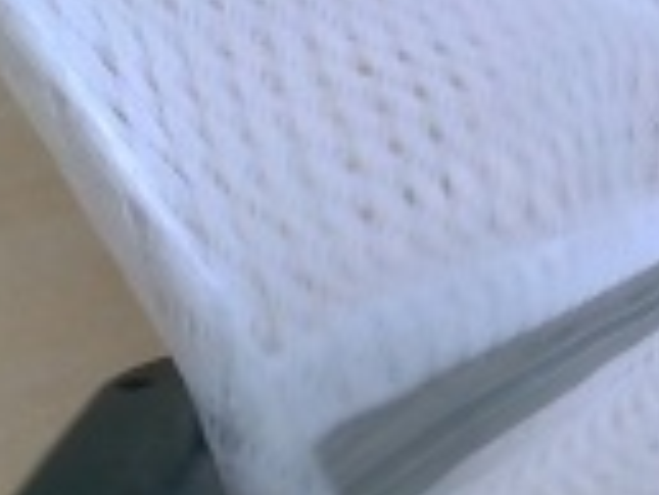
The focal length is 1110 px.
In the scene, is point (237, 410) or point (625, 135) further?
point (625, 135)

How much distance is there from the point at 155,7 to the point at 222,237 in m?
0.04

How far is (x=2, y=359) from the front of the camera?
137 mm

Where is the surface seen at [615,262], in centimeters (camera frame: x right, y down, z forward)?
(5.4, 0.3, 20.5)

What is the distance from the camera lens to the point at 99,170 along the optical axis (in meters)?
0.14

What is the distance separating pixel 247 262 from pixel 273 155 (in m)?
0.02

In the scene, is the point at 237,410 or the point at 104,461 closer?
the point at 104,461

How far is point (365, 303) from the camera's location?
0.549 feet

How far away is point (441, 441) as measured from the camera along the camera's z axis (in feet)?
0.54

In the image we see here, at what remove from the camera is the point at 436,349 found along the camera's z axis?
17.0 cm

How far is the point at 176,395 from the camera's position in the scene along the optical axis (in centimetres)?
9.5

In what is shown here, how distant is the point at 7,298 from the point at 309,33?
70 mm

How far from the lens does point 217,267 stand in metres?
0.15

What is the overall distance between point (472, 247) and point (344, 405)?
0.145ft

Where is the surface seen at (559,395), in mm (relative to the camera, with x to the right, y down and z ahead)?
(39, 25, 183)

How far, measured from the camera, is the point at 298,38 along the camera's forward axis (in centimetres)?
18.2

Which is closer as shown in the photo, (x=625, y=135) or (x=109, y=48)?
(x=109, y=48)

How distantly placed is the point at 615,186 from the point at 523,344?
0.05 meters

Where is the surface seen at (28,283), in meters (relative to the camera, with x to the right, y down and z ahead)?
(-0.038, 0.005, 0.143)

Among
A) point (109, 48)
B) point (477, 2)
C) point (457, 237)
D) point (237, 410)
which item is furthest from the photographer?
point (477, 2)

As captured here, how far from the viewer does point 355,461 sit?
146 mm

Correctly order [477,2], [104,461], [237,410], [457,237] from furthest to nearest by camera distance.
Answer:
[477,2] → [457,237] → [237,410] → [104,461]
